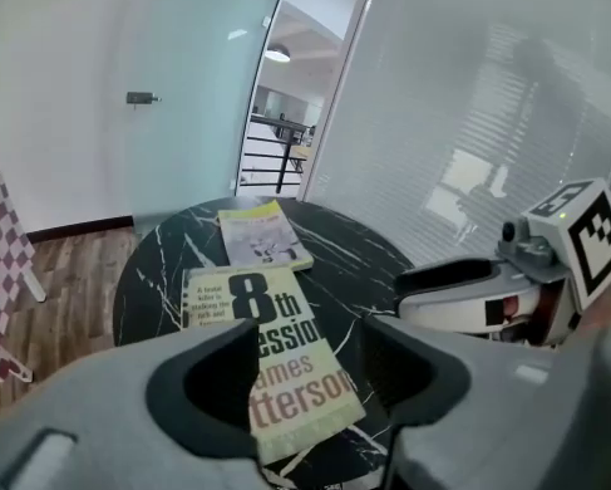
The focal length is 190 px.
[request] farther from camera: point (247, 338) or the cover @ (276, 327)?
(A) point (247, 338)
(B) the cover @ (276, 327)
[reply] (B) the cover @ (276, 327)
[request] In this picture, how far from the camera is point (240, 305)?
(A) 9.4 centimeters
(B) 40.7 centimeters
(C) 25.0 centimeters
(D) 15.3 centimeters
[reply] (C) 25.0 centimeters
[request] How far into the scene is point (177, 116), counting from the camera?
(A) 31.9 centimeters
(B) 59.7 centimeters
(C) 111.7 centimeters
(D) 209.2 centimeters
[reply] (C) 111.7 centimeters
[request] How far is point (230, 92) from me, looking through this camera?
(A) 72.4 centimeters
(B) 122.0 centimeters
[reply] (B) 122.0 centimeters
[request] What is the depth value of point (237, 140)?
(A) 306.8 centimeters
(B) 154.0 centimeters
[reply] (B) 154.0 centimeters
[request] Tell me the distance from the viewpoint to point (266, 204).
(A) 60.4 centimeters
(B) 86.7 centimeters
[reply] (A) 60.4 centimeters
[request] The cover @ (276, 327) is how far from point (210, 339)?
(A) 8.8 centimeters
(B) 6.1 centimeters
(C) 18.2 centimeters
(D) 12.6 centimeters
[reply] (C) 18.2 centimeters
